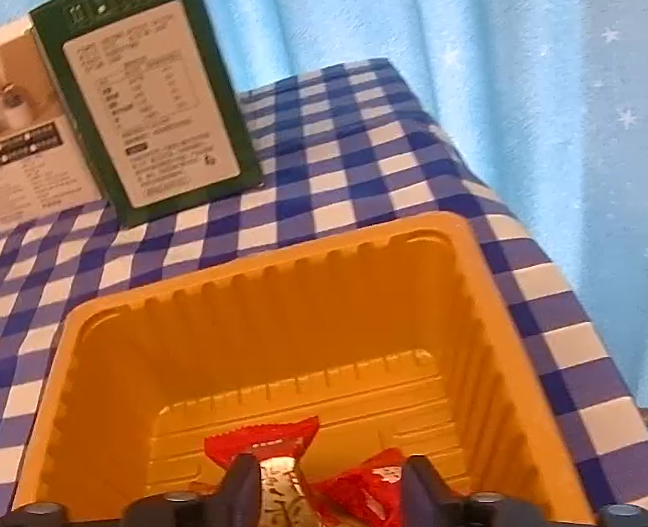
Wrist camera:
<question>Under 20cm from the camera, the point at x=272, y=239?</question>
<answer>No.</answer>
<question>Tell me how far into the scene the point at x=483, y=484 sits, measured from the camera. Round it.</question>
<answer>24cm.</answer>
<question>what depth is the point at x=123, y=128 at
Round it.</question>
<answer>47cm.</answer>
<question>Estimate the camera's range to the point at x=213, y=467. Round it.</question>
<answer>30cm.</answer>
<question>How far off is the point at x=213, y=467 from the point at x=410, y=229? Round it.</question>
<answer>15cm.</answer>
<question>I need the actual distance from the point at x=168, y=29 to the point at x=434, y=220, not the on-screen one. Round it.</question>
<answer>25cm.</answer>
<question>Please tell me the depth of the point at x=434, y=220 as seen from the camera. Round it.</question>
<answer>31cm.</answer>
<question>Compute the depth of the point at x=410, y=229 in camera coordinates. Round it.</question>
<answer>31cm.</answer>
